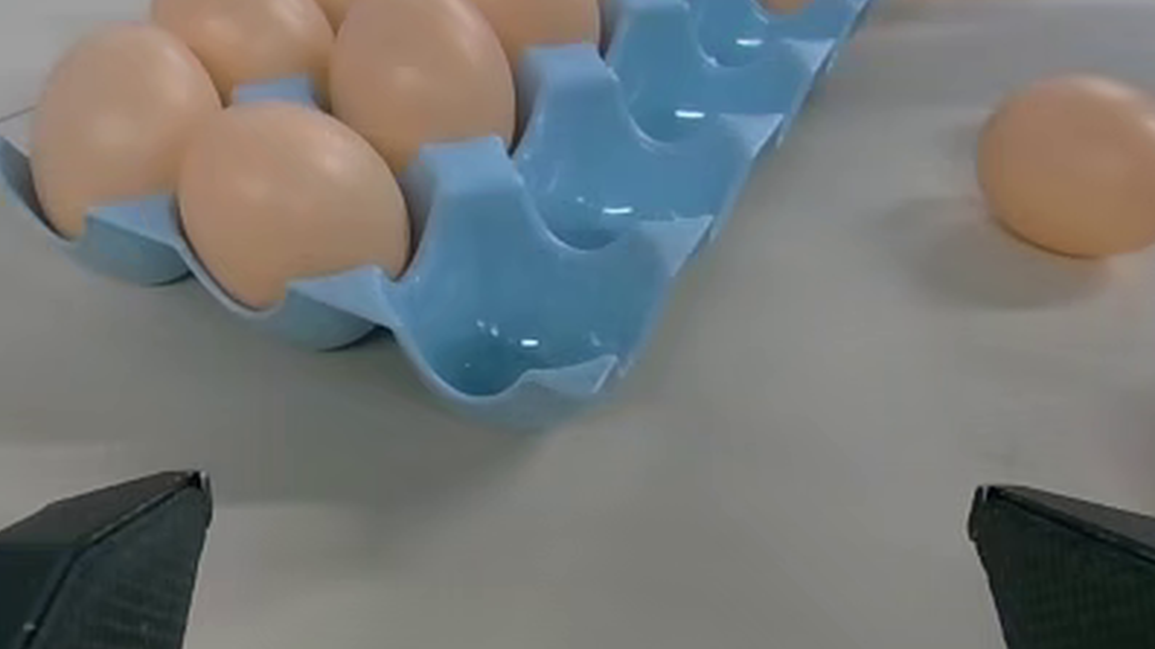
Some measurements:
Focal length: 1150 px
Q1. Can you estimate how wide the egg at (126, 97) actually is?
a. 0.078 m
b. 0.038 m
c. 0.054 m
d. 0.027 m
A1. b.

